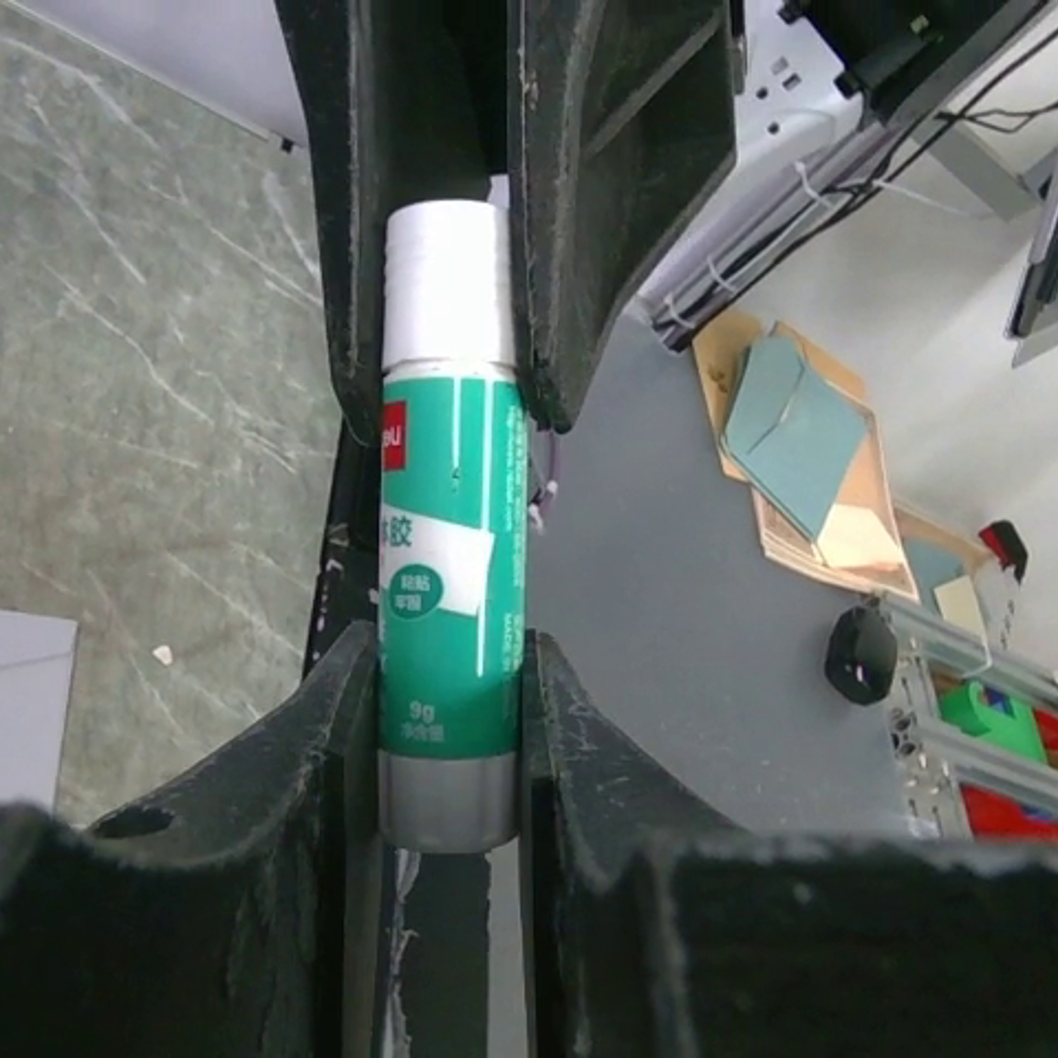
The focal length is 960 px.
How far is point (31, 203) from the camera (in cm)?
56.2
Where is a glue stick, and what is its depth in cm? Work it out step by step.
Position in the image: (452, 424)
Edge pixels: (452, 201), (452, 851)
Span in pixels = 851 - 201 = 650 px
Real span: about 8.2 cm
Depth = focal length * real span / span in pixels = 960 * 8.2 / 650 = 12.1 cm
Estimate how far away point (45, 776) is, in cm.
41.2
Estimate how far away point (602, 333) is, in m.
0.13
